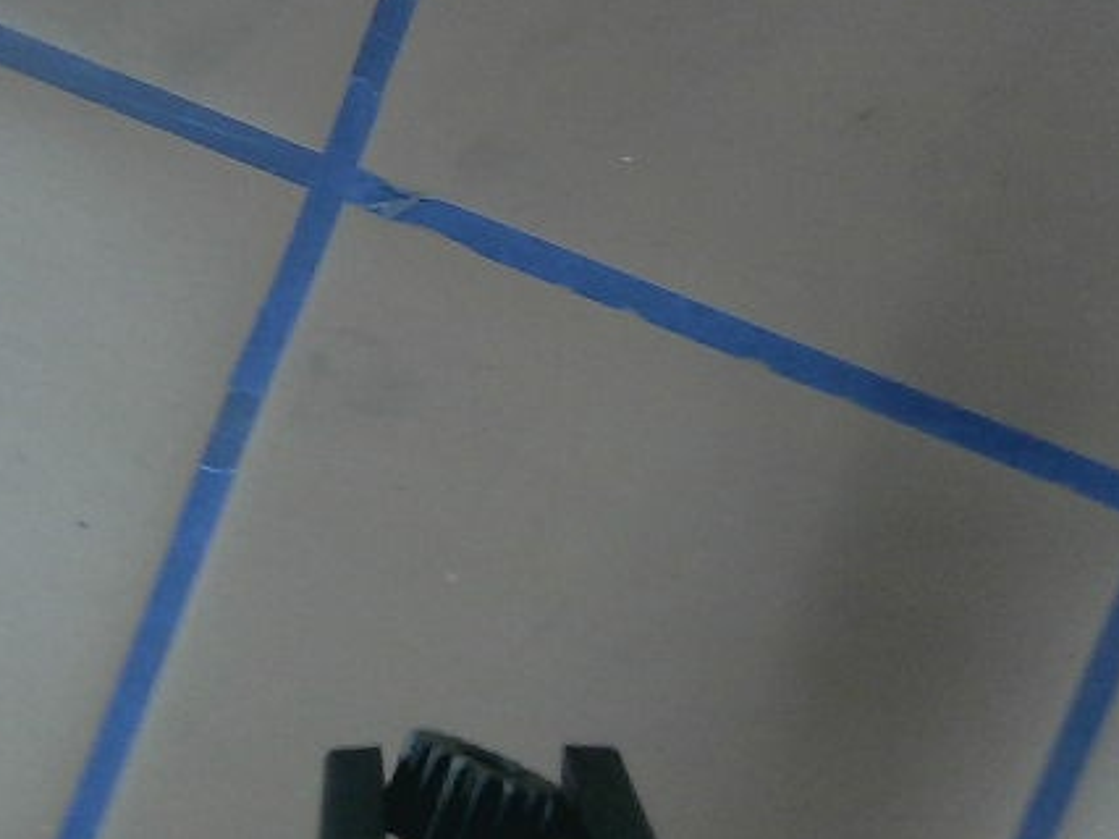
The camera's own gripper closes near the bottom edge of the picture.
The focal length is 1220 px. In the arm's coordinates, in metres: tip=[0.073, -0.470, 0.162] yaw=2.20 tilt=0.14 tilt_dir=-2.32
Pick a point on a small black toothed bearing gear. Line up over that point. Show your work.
Small black toothed bearing gear: pixel (475, 806)
Spot straight below the gripper: (472, 824)
Offset right in the picture ≈ 0.000 m
Offset up in the picture ≈ 0.007 m
Picture right, in the arm's axes = (cos(yaw), sin(yaw)) = (cos(2.20), sin(2.20)) = (-0.589, 0.808)
Picture up, in the arm's axes = (-sin(yaw), cos(yaw)) = (-0.808, -0.589)
Move = offset right * picture right + offset up * picture up = 0.000 * (-0.589, 0.808) + 0.007 * (-0.808, -0.589) = (-0.006, -0.004) m
Target = tip + move = (0.073, -0.470) + (-0.006, -0.004) = (0.067, -0.474) m
Length of the move = sqrt((-0.006)^2 + (-0.004)^2) = 0.007 m
Lined up before moving (within 0.02 m)? 0.007 < 0.02, so yes
